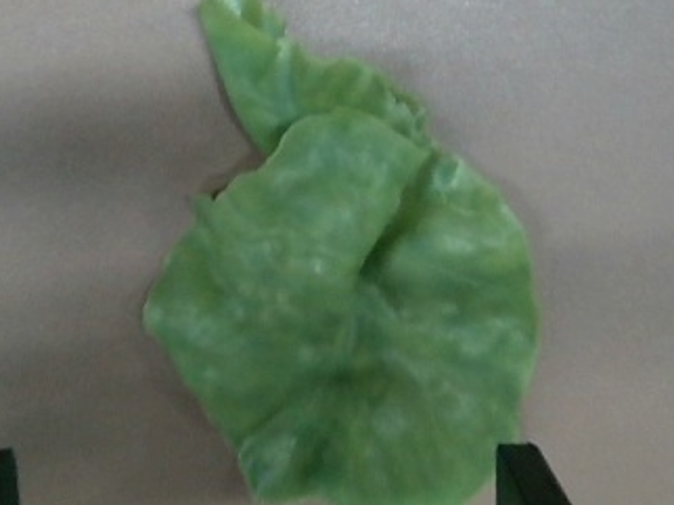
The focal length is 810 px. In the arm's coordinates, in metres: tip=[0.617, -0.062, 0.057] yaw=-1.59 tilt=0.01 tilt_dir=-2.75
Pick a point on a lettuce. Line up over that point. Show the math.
Lettuce: pixel (350, 325)
Where the gripper would land: (267, 378)
Error right in the picture ≈ 0.022 m
Error up in the picture ≈ 0.013 m
Picture right, in the arm's axes = (cos(yaw), sin(yaw)) = (cos(-1.59), sin(-1.59)) = (-0.019, -1.000)
Picture up, in the arm's axes = (-sin(yaw), cos(yaw)) = (1.000, -0.019)
Move = error right · picture right + error up · picture up = 0.022 · (-0.019, -1.000) + 0.013 · (1.000, -0.019) = (0.013, -0.022) m
Target = tip + move = (0.617, -0.062) + (0.013, -0.022) = (0.630, -0.084) m
Distance to move = √(0.013² + (-0.022)²) = 0.026 m
Lined up already (within 0.02 m)? 0.026 ≥ 0.02, so no
